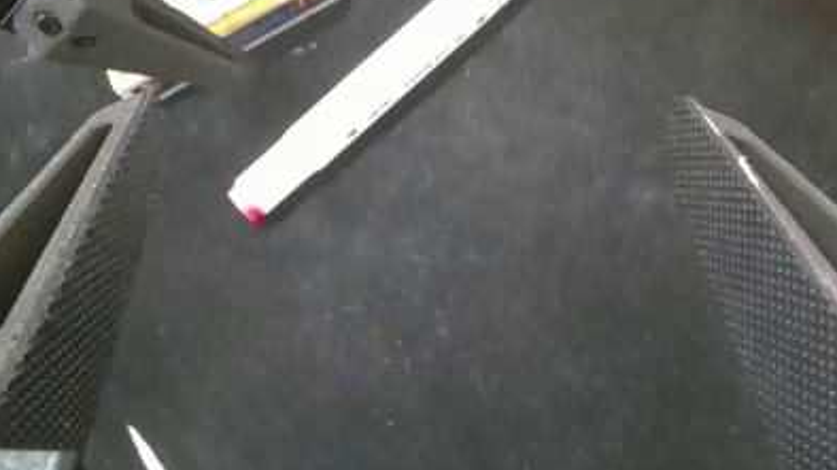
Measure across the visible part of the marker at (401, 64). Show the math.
Actual span ~ 1.7 cm
Edge pixels: (384, 45), (418, 83)
Span in pixels = sqrt((418 - 384)**2 + (83 - 45)**2) = 51 px
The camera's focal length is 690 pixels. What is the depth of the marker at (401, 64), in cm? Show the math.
Distance = focal length * actual span / span in pixels = 690 * 1.7 / 51 = 23.0 cm
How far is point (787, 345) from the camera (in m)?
0.09
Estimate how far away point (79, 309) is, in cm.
9.1
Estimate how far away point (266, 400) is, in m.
0.21
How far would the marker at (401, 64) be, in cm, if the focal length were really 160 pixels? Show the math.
Distance = focal length * actual span / span in pixels = 160 * 1.7 / 51 = 5.3 cm
